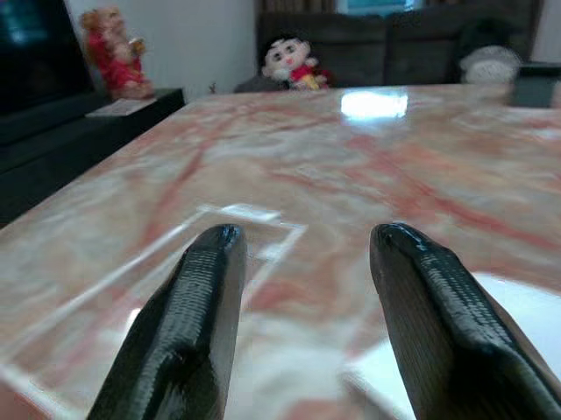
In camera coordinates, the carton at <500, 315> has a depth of 0.061 metres.
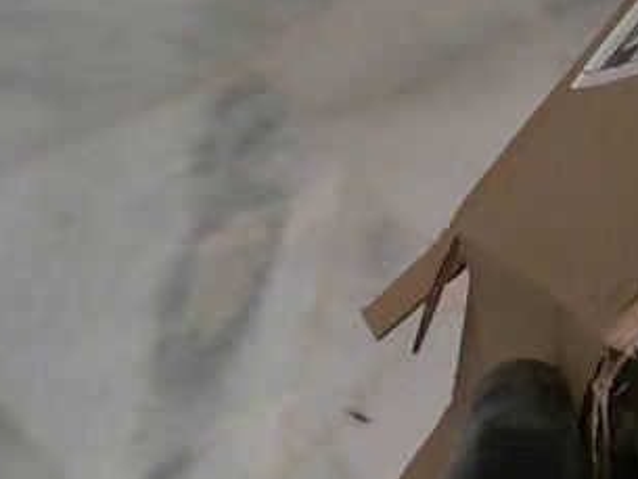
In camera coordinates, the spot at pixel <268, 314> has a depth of 0.694 metres.
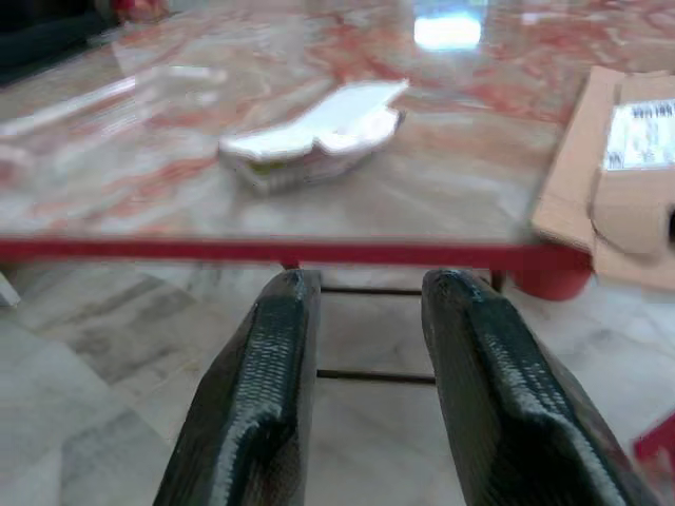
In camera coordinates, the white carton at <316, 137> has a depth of 0.246 metres.
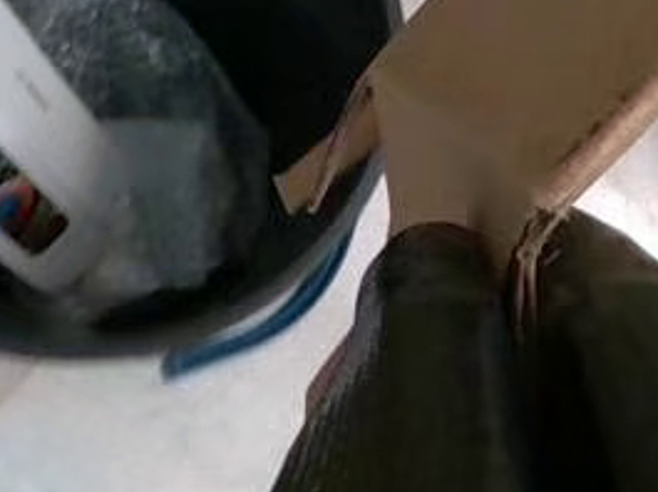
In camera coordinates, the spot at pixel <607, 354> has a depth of 0.068 metres.
